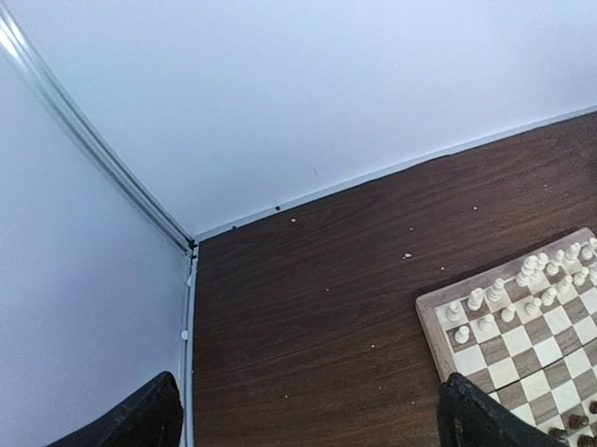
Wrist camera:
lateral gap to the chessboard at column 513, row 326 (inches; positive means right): +9
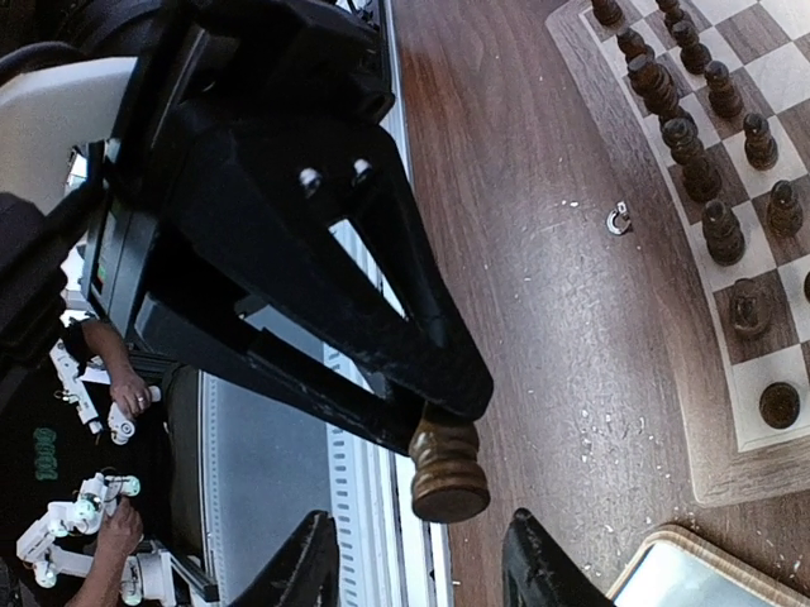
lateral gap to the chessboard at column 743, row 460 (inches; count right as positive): +5
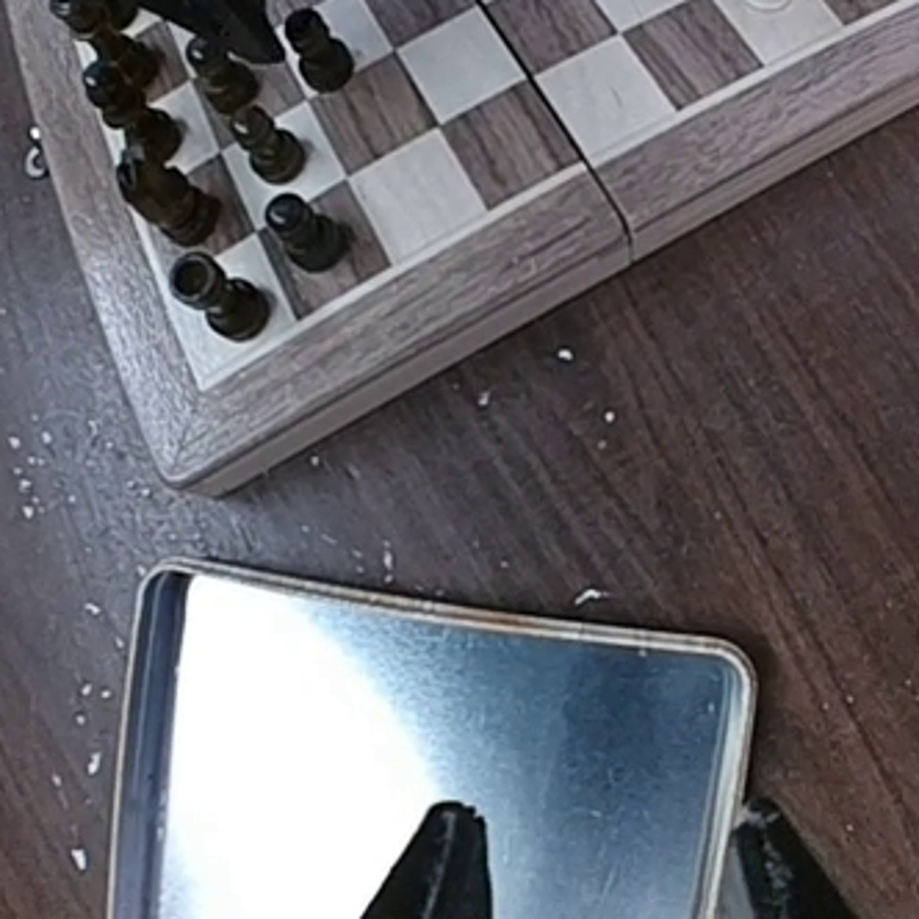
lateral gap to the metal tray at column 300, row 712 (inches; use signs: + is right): -3
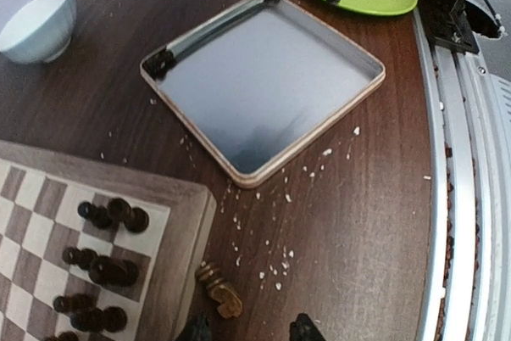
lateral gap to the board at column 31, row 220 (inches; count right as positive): -7
